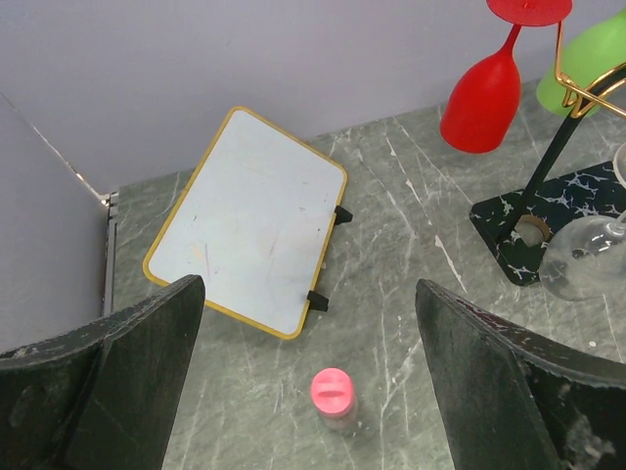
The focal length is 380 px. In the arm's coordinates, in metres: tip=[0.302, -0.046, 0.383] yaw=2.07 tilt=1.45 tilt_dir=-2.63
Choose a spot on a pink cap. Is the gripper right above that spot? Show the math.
Pink cap: at (331, 386)
Going straight down, the gripper lands at: (341, 404)
Gap right in the picture ≈ -0.010 m
Gap up in the picture ≈ 0.016 m
Picture right, in the arm's axes = (cos(yaw), sin(yaw)) = (cos(2.07), sin(2.07)) = (-0.479, 0.878)
Picture up, in the arm's axes = (-sin(yaw), cos(yaw)) = (-0.878, -0.479)
Move = gap right × picture right + gap up × picture up = -0.010 × (-0.479, 0.878) + 0.016 × (-0.878, -0.479) = (-0.009, -0.016) m
Target = tip + move = (0.302, -0.046) + (-0.009, -0.016) = (0.293, -0.062) m
Length of the move = √((-0.009)² + (-0.016)²) = 0.018 m
Lined up (within 0.02 m)? 0.018 < 0.02, so yes
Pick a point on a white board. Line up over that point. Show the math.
White board: at (248, 225)
Going straight down, the gripper lands at: (341, 404)
Gap right in the picture ≈ -0.119 m
Gap up in the picture ≈ 0.231 m
Picture right, in the arm's axes = (cos(yaw), sin(yaw)) = (cos(2.07), sin(2.07)) = (-0.479, 0.878)
Picture up, in the arm's axes = (-sin(yaw), cos(yaw)) = (-0.878, -0.479)
Move = gap right × picture right + gap up × picture up = -0.119 × (-0.479, 0.878) + 0.231 × (-0.878, -0.479) = (-0.146, -0.215) m
Target = tip + move = (0.302, -0.046) + (-0.146, -0.215) = (0.156, -0.261) m
Length of the move = √((-0.146)² + (-0.215)²) = 0.260 m
Lined up to begin with (within 0.02 m)? 0.260 ≥ 0.02, so no
